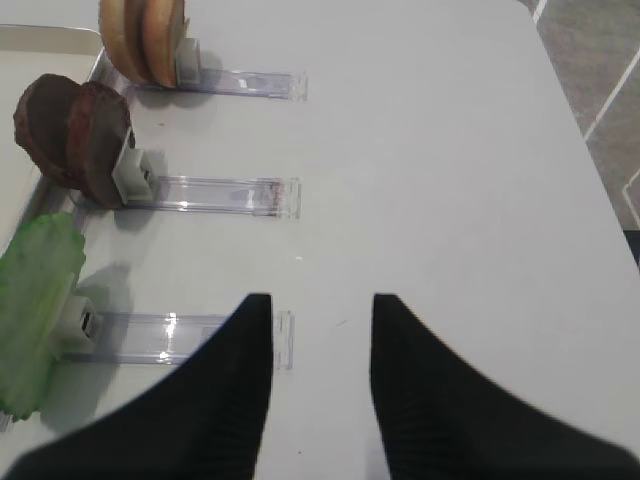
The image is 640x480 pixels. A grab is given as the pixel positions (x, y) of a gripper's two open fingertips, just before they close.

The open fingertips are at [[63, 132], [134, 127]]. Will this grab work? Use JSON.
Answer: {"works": true}

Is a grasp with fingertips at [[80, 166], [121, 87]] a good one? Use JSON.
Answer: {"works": false, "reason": "slips"}

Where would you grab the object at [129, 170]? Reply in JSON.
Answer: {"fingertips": [[63, 127], [136, 137]]}

